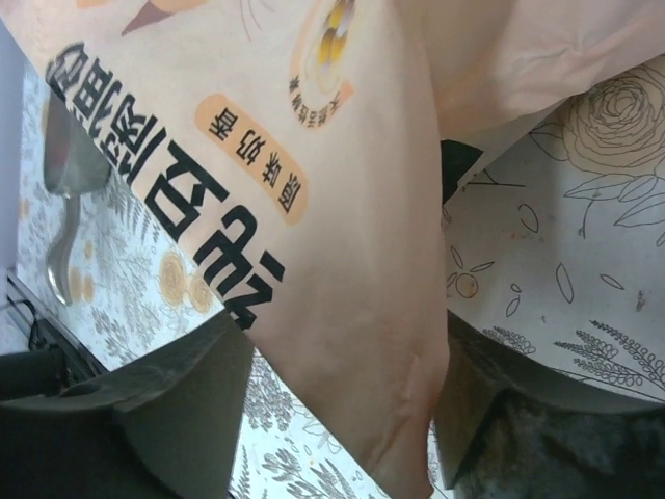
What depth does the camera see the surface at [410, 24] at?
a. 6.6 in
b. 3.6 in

b. 3.6 in

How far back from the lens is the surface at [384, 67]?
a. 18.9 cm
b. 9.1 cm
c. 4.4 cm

b. 9.1 cm

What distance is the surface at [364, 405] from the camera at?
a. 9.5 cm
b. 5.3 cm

a. 9.5 cm

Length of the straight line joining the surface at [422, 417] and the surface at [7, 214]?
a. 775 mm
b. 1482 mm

a. 775 mm

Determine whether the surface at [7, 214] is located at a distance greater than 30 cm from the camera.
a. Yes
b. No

a. Yes

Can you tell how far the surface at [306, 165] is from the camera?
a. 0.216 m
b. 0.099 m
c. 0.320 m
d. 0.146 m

b. 0.099 m

